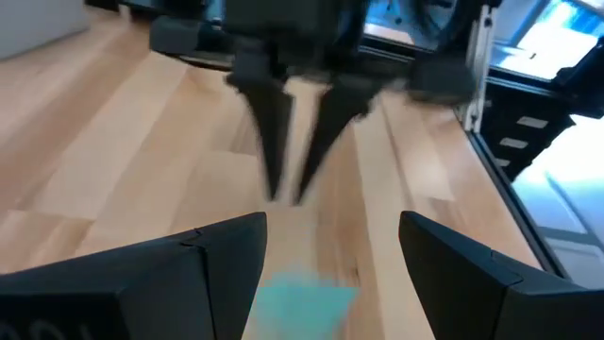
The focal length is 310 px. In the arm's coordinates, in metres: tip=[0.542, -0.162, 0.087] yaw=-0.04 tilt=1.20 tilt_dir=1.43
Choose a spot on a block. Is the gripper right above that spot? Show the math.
Block: at (304, 297)
Spot straight below the gripper: (286, 322)
Offset right in the image ≈ 0.009 m
Offset up in the image ≈ 0.014 m
Image right, in the arm's axes = (cos(yaw), sin(yaw)) = (cos(-0.04), sin(-0.04)) = (0.999, -0.040)
Image up, in the arm's axes = (-sin(yaw), cos(yaw)) = (0.040, 0.999)
Move = offset right × image right + offset up × image up = 0.009 × (0.999, -0.040) + 0.014 × (0.040, 0.999) = (0.010, 0.014) m
Goal = tip + move = (0.542, -0.162) + (0.010, 0.014) = (0.552, -0.148) m
Length of the move = √(0.010² + 0.014²) = 0.017 m
Lined up (within 0.02 m)? 0.017 < 0.02, so yes
